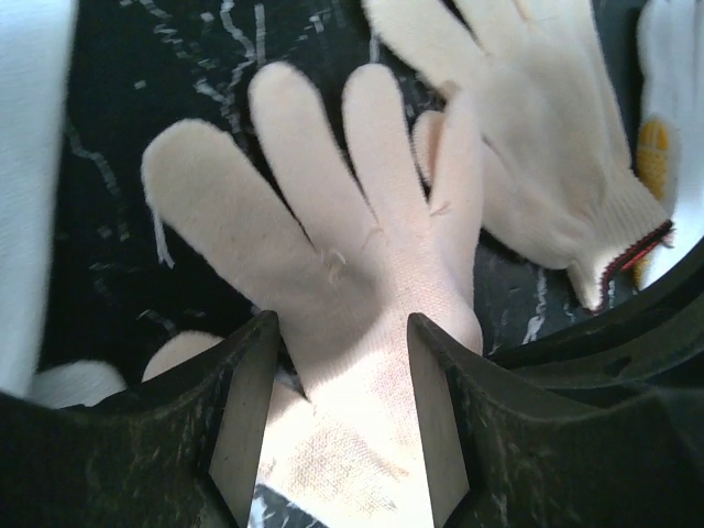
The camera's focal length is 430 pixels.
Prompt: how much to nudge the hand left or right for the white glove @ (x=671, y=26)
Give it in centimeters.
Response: 18.8 centimeters right

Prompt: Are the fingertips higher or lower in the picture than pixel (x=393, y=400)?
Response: higher

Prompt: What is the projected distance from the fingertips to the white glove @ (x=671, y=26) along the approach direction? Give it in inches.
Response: 7.3 inches

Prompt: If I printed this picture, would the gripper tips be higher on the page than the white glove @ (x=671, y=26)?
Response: no

